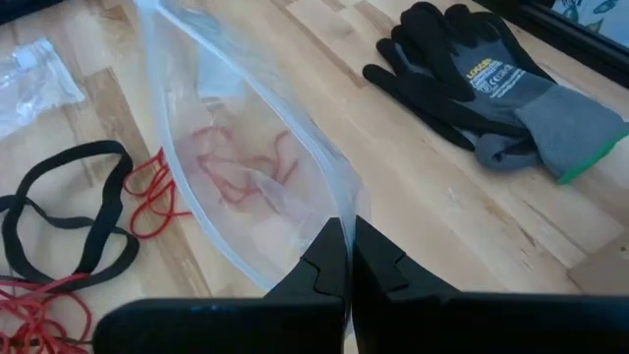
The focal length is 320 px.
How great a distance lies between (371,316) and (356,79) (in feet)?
0.958

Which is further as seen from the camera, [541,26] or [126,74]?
[126,74]

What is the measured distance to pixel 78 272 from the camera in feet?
0.773

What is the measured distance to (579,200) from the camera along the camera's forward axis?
0.244 m

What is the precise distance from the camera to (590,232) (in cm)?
23.1

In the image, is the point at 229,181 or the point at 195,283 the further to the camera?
the point at 229,181

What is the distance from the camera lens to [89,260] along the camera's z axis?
0.784 ft

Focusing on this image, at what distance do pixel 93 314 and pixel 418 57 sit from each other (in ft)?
1.170

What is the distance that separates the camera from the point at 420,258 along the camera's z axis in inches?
9.19

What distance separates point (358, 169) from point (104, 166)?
23.8 centimetres

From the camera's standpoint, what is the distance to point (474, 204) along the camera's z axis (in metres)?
0.250

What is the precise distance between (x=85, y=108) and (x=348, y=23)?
31.1 centimetres

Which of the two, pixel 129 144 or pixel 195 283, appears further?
pixel 129 144

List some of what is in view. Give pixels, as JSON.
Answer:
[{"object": "clear bag", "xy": [246, 156]}]

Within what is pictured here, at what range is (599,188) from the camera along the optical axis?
0.247 metres

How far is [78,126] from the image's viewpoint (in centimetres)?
33.2

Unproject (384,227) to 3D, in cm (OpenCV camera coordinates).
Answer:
(5.6, 3.9, 24.7)

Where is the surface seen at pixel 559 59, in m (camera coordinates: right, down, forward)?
(0.250, -0.118, 0.318)
